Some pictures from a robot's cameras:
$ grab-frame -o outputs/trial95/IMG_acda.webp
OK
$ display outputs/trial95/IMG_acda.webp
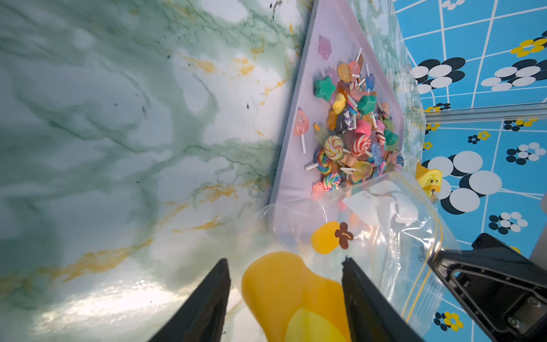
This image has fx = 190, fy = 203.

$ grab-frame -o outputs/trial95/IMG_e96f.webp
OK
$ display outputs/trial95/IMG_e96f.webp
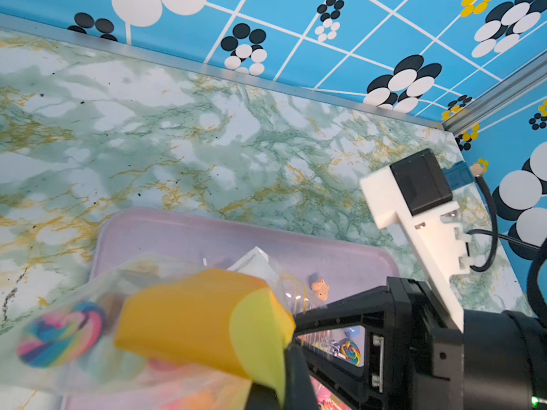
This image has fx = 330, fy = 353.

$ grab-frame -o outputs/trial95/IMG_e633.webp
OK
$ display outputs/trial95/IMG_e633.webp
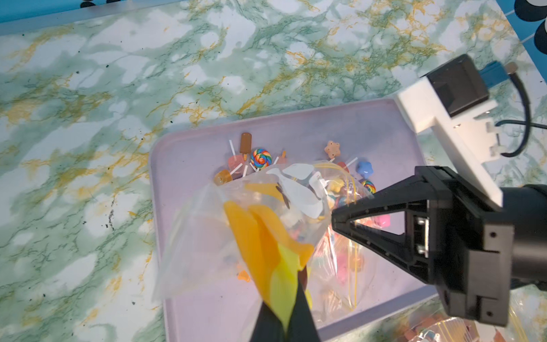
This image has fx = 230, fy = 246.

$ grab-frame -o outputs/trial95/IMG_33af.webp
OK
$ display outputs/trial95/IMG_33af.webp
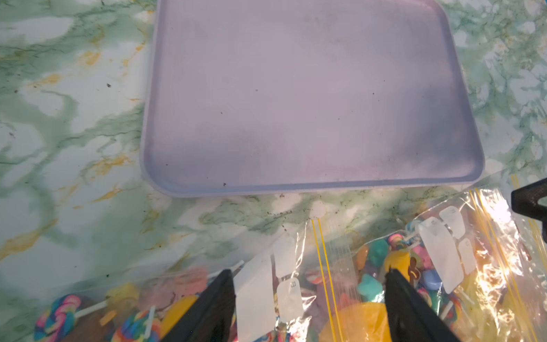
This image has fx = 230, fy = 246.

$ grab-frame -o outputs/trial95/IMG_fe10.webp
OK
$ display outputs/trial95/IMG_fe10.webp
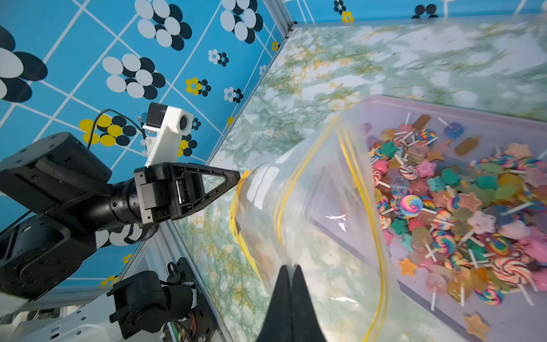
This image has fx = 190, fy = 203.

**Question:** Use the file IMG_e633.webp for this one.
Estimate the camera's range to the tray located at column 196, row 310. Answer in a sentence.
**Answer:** The tray located at column 196, row 310 sits 11.1in from the camera.

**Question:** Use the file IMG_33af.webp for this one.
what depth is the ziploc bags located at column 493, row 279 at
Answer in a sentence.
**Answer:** The camera is separated from the ziploc bags located at column 493, row 279 by 8.0in.

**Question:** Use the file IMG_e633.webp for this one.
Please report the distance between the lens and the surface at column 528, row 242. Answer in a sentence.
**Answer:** Seen from the camera, the surface at column 528, row 242 lies at a depth of 5.4in.

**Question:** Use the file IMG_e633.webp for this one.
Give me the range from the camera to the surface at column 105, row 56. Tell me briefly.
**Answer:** The surface at column 105, row 56 sits 11.9in from the camera.

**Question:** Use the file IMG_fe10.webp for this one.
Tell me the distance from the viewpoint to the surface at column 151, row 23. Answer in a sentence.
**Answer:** From the lens, the surface at column 151, row 23 is about 17.7in away.

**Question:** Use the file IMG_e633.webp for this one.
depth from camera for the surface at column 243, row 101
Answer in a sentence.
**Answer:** The distance from the camera to the surface at column 243, row 101 comes out to 12.8in.

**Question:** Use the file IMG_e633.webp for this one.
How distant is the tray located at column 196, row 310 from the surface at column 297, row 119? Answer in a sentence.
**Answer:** As the crow flies, the surface at column 297, row 119 to the tray located at column 196, row 310 is 10.2in.

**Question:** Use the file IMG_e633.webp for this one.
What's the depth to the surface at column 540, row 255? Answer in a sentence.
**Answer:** The range from the camera to the surface at column 540, row 255 is 5.3in.

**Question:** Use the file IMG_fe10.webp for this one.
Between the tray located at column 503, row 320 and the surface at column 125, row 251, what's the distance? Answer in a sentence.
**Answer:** Taking depth into account, the tray located at column 503, row 320 and the surface at column 125, row 251 are 33.5in apart.

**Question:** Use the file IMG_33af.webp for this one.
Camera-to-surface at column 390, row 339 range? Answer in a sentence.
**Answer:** The z-distance from the camera to the surface at column 390, row 339 is 3.1in.

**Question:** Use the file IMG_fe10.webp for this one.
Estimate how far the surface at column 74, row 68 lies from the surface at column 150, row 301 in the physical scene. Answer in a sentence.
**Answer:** The vector from the surface at column 150, row 301 to the surface at column 74, row 68 has a length of 18.2in.

